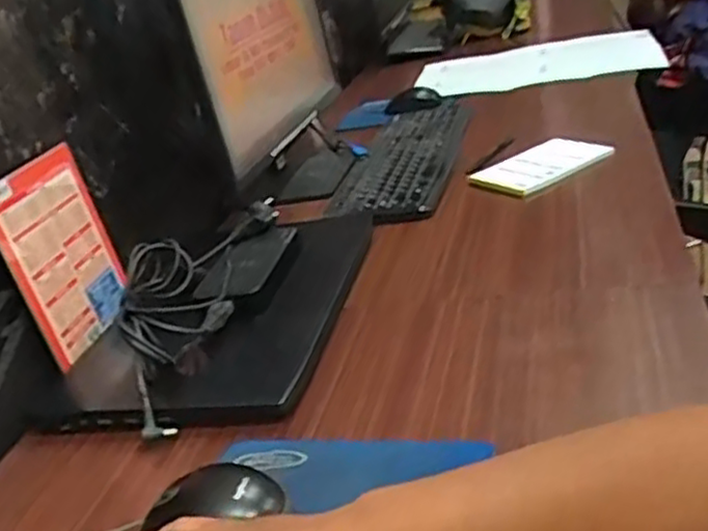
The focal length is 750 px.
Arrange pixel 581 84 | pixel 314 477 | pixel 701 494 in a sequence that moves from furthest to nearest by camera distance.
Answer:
1. pixel 581 84
2. pixel 314 477
3. pixel 701 494

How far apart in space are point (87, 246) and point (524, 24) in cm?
161.1

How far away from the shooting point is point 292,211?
1027 mm

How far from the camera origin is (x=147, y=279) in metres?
0.810

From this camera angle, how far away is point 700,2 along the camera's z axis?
76.33 inches

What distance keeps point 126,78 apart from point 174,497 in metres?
0.593

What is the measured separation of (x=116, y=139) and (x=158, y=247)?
185 mm

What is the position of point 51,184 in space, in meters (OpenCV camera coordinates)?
(-0.308, -0.083, 0.761)

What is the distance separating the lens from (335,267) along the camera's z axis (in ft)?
2.939

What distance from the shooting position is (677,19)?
6.219 ft

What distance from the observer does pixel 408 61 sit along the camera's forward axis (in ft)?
6.023

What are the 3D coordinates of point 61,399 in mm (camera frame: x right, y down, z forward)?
(-288, 133, 739)

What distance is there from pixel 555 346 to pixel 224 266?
0.362 metres

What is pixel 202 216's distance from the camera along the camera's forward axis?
1.005 metres

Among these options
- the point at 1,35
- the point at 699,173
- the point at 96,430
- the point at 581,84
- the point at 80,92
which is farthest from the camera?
the point at 699,173

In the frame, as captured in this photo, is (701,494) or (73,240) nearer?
(701,494)

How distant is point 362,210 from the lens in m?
0.958

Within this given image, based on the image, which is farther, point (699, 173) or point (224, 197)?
point (699, 173)

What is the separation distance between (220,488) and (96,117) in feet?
1.722

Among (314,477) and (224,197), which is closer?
(314,477)

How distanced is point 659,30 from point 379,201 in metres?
1.273

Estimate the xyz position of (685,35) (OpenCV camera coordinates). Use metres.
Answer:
(0.845, -0.586, 1.907)

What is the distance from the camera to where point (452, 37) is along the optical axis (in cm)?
223.8
